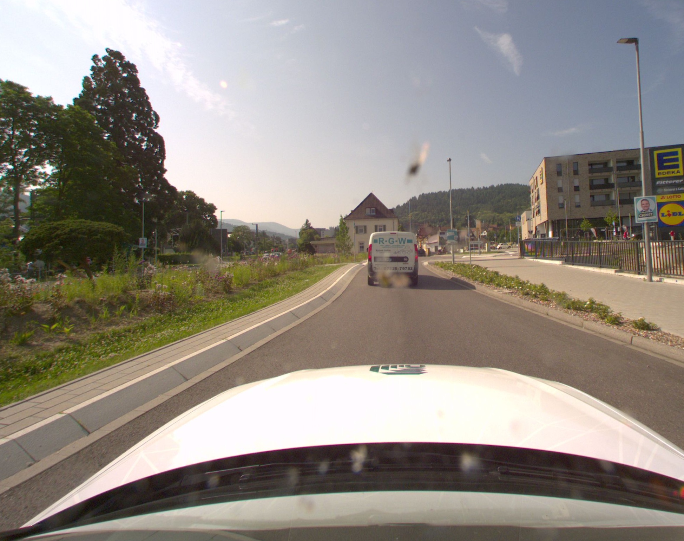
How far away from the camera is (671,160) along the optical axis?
77.7ft

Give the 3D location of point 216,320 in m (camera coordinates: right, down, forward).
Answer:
(-2.40, 0.93, 7.34)

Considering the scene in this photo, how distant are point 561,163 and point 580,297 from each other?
214ft

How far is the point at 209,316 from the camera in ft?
25.6

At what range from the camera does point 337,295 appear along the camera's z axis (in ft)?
31.3

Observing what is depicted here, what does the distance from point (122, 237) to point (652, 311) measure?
13.8m

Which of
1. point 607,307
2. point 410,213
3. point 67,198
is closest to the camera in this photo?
point 607,307

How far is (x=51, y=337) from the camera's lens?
240 inches

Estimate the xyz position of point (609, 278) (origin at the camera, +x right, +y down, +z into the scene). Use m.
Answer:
(9.56, 0.32, 10.95)

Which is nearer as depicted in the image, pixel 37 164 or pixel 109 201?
pixel 37 164

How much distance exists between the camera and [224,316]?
7218 mm

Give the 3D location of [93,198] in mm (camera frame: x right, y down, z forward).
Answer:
(-22901, -6936, 35518)

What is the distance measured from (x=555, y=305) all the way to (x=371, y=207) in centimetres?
6854

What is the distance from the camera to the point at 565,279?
451 inches

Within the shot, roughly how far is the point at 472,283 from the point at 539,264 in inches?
367

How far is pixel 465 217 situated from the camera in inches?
733

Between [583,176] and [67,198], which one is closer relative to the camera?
[67,198]

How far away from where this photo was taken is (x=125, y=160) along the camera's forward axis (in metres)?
46.7

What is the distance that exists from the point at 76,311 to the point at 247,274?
531cm

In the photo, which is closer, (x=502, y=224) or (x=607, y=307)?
(x=607, y=307)

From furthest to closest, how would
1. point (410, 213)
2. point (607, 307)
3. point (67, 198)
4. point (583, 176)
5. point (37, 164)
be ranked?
point (583, 176) → point (410, 213) → point (67, 198) → point (37, 164) → point (607, 307)

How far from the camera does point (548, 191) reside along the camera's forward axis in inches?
2329

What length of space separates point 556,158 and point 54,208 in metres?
73.0
